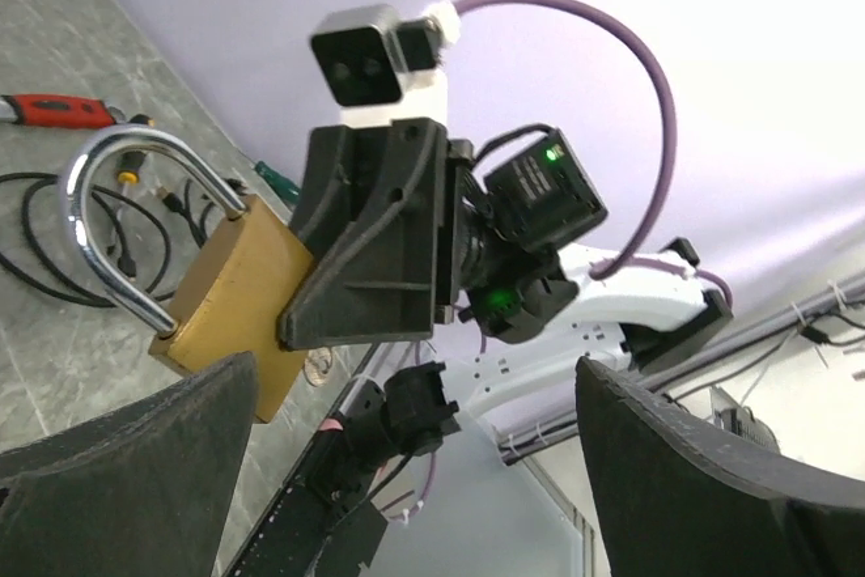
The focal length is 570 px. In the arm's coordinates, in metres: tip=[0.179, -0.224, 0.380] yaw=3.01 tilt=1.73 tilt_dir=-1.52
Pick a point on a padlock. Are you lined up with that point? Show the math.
Padlock: pixel (228, 298)
Going straight down, the gripper lands: below the picture
Gap right in the picture ~ -0.037 m
Gap up in the picture ~ 0.036 m
Picture right, in the arm's axes = (cos(yaw), sin(yaw)) = (cos(3.01), sin(3.01)) = (-0.991, 0.131)
Picture up, in the arm's axes = (-sin(yaw), cos(yaw)) = (-0.131, -0.991)
Move = gap right * picture right + gap up * picture up = -0.037 * (-0.991, 0.131) + 0.036 * (-0.131, -0.991) = (0.032, -0.041) m
New position = tip + move = (0.179, -0.224) + (0.032, -0.041) = (0.211, -0.265) m
Length of the move = sqrt(0.032**2 + (-0.041)**2) = 0.052 m
Lined up (within 0.02 m)? 0.052 >= 0.02, so no
